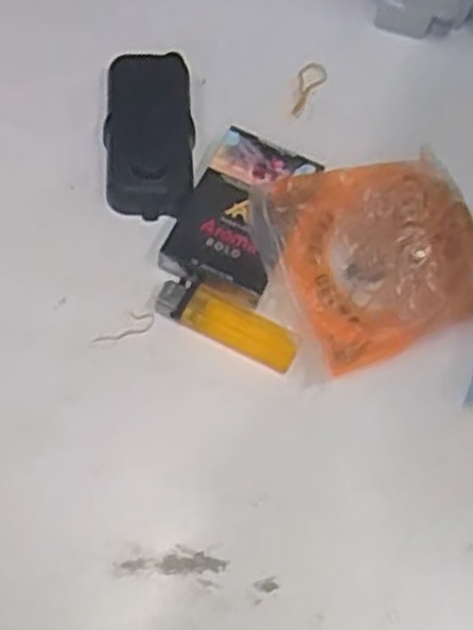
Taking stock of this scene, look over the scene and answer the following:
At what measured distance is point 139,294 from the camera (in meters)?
0.435

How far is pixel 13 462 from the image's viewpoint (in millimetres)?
396

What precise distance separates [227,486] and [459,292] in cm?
16.8

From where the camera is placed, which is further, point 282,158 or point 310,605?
point 282,158

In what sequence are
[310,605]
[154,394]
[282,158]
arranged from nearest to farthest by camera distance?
[310,605] → [154,394] → [282,158]

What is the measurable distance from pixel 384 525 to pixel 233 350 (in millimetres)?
120

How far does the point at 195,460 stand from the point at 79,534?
6.9 centimetres

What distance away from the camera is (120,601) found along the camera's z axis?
368 mm

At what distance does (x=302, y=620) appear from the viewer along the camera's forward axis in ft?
1.223

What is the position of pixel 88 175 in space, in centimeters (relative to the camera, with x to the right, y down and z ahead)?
(-8.8, -8.1, 46.4)

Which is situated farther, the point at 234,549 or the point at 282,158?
the point at 282,158

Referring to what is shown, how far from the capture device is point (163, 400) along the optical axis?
0.414 metres

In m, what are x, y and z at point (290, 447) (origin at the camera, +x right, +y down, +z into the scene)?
(0.028, 0.070, 0.409)

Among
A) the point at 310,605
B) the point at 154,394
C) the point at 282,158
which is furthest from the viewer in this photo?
the point at 282,158

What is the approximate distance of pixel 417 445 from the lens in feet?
1.367

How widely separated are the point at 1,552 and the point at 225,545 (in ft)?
0.362

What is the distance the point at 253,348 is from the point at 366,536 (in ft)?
0.375

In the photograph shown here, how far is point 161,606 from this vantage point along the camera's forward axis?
0.369 metres

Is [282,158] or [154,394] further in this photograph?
[282,158]

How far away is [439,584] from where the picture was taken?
0.390 metres

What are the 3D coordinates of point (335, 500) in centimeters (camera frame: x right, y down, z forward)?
(5.1, 9.6, 40.0)

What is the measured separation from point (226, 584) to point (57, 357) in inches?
5.88

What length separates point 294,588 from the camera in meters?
0.379
